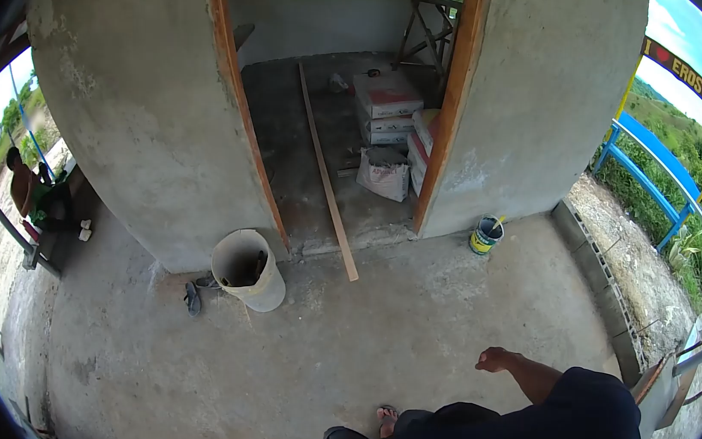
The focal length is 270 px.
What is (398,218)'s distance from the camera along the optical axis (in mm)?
1666

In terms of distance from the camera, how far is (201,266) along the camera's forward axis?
1462 millimetres

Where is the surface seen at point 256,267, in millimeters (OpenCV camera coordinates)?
(-516, 267, 1373)

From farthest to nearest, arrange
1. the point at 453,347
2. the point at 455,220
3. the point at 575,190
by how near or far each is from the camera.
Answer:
the point at 575,190
the point at 455,220
the point at 453,347

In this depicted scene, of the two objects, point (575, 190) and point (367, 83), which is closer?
point (367, 83)

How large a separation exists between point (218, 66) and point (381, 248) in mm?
1326

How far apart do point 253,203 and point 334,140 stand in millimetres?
1258

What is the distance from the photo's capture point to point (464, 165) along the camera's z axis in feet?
3.852

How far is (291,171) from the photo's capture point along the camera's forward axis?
6.382ft

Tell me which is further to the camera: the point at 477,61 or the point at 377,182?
the point at 377,182

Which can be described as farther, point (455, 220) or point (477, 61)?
point (455, 220)

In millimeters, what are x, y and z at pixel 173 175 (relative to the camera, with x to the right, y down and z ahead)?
(-721, -171, 886)

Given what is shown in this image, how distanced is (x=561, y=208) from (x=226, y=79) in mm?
2324

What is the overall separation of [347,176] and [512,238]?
1.300m

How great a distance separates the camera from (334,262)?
156.5 centimetres

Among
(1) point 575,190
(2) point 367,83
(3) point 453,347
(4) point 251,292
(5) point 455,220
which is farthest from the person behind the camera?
(1) point 575,190

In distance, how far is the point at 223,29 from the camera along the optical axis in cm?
52.7

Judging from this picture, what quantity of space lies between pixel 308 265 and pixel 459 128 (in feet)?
3.651

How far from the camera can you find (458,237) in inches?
65.53

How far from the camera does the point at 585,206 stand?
1.922m

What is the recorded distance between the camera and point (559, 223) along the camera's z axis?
1.661m

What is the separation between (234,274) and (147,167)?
0.654 m

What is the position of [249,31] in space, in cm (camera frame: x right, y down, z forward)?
(-159.5, -284.4, 307.1)
